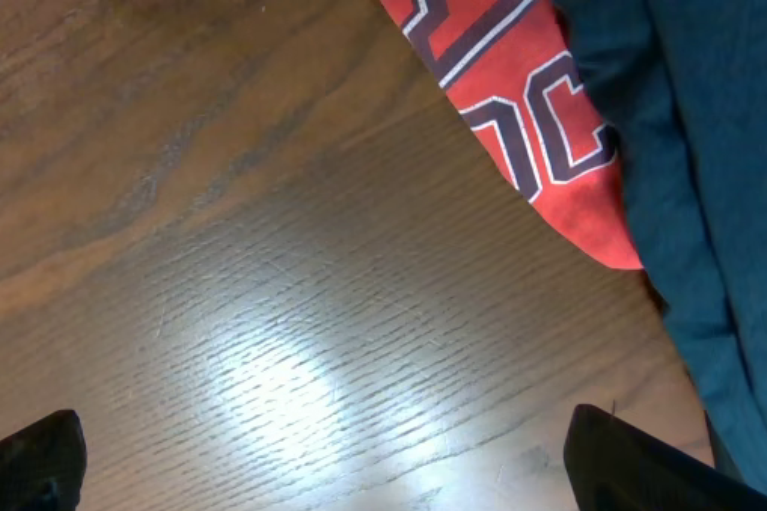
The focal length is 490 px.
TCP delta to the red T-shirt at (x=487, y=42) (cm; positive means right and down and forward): (6.0, -7.3, 12.5)
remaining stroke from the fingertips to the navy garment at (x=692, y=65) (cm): 9.8
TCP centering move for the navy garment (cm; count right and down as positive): (11.9, -6.6)
